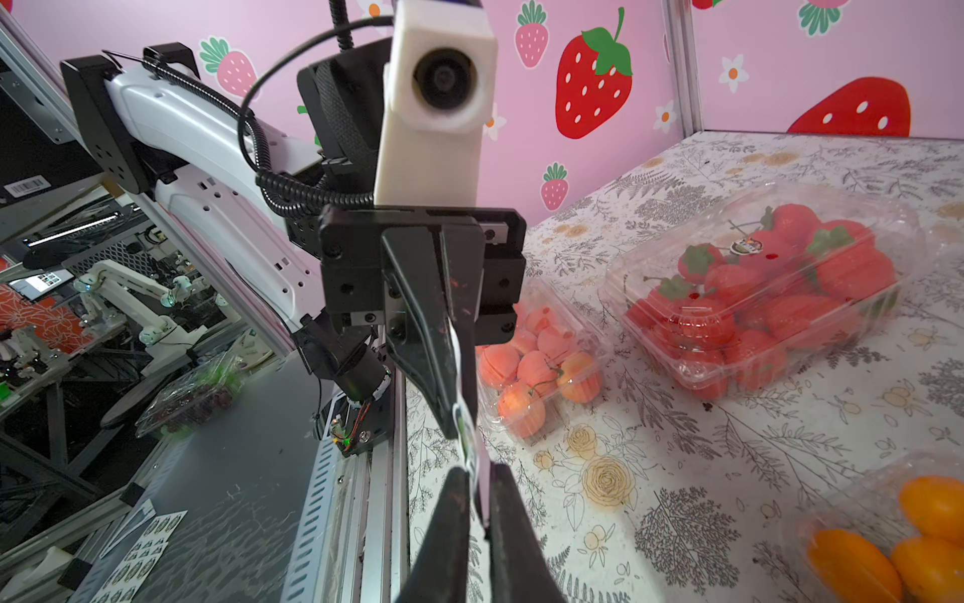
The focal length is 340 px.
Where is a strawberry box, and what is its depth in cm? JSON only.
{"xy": [785, 273], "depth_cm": 26.9}
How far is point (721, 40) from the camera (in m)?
0.630
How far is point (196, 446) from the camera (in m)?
0.628
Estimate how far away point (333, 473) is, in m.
0.421
